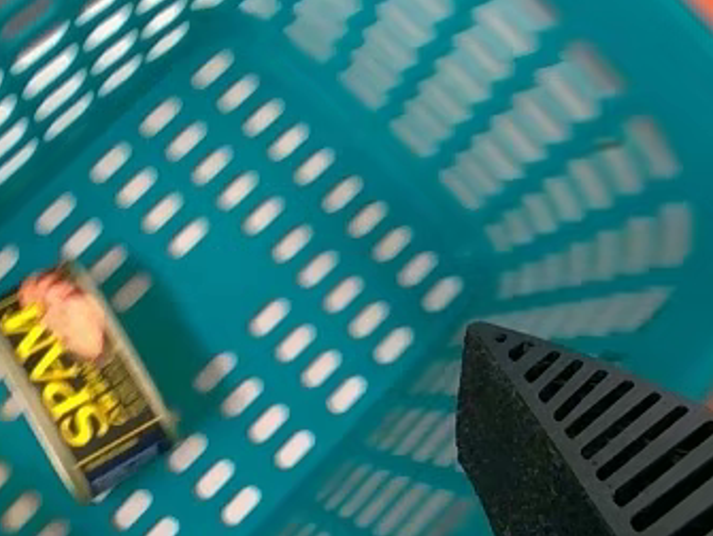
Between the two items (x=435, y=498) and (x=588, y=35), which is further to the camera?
(x=588, y=35)

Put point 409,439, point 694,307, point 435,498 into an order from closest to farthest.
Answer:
point 694,307 < point 435,498 < point 409,439

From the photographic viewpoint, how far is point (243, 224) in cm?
41.5

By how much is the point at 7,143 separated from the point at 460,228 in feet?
0.723

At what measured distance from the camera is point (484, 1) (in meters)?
0.332

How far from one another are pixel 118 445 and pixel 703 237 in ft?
0.745

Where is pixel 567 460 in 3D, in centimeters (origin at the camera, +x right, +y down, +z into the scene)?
(2.3, 2.1, 9.2)

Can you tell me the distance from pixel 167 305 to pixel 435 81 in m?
0.161

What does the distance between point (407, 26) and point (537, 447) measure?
0.961ft

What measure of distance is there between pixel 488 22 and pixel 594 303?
0.378 feet

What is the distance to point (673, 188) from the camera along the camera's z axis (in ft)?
1.013

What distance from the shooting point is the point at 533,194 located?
1.238ft

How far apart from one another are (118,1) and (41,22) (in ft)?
0.131

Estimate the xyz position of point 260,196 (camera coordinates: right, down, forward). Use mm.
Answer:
(-49, -36, 421)

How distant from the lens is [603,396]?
101 millimetres

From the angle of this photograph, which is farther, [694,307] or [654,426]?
[694,307]

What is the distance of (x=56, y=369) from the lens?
32.5 centimetres

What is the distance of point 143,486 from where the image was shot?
37.6cm

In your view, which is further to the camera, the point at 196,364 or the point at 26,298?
the point at 196,364

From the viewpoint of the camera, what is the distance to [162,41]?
1.301 feet

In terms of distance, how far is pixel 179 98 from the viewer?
1.373ft

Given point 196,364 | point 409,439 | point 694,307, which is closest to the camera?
point 694,307

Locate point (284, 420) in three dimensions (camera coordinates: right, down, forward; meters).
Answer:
(-0.035, 0.074, 0.398)
